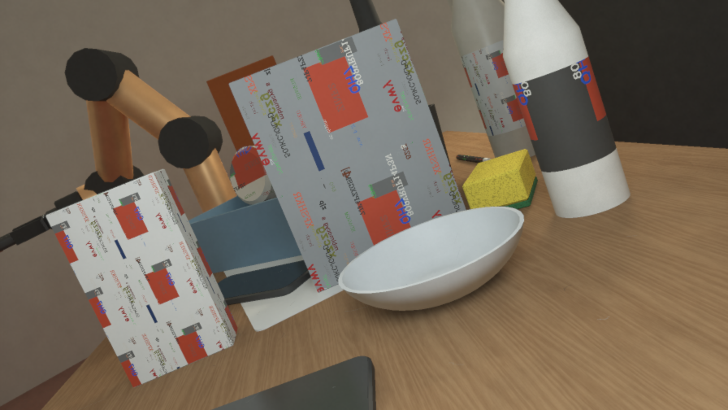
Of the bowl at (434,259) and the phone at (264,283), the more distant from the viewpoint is the phone.
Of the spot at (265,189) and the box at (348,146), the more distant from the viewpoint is the spot at (265,189).
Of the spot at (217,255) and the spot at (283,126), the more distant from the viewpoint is the spot at (217,255).
